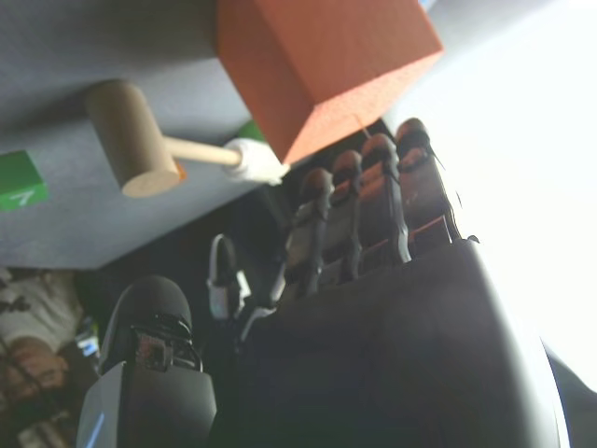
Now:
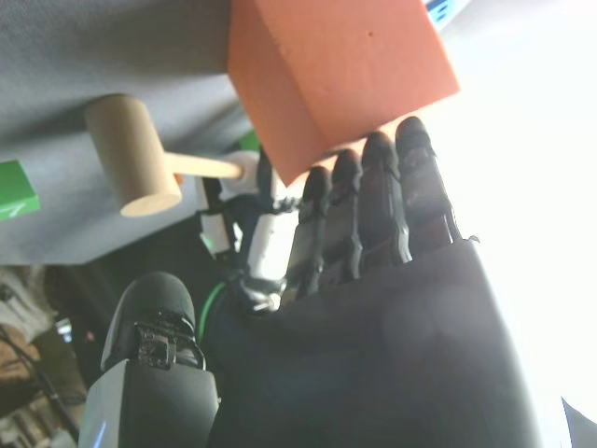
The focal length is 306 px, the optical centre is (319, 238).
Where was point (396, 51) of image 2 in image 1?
[378, 14]
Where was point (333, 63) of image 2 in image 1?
[315, 27]
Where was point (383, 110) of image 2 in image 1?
[368, 70]
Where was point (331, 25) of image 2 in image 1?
out of view
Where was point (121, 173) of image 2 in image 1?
[121, 152]
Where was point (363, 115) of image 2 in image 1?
[347, 75]
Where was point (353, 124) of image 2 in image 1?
[337, 84]
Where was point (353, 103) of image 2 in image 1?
[336, 64]
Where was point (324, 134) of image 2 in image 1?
[308, 94]
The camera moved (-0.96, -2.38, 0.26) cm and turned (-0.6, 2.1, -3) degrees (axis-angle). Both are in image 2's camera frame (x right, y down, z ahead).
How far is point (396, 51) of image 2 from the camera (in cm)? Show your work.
Same point in image 1: (378, 14)
Lens distortion: small
Corrected for the turn = (378, 14) rotated by (0.6, -2.1, 3) degrees = (379, 14)
Disparity in y = 14 - 51 = -37 px
Pixels from centre = 14 - 238 = -224 px
Depth = (focal length * move down - pixels from centre * move ahead) / disparity = (306 * (-2.38) - (-224) * 0.26) / (-37) = (-728.28 - (-58.24)) / (-37) = -670.04 / (-37) = 18.1 cm
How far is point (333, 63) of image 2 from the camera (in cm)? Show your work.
Same point in image 1: (315, 27)
Lens distortion: small
Corrected for the turn = (315, 27) rotated by (0.6, -2.1, 3) degrees = (315, 22)
Disparity in y = 22 - 63 = -41 px
Pixels from centre = 22 - 238 = -216 px
Depth = (focal length * move down - pixels from centre * move ahead) / disparity = (306 * (-2.38) - (-216) * 0.26) / (-41) = (-728.28 - (-56.16)) / (-41) = -672.12 / (-41) = 16.4 cm
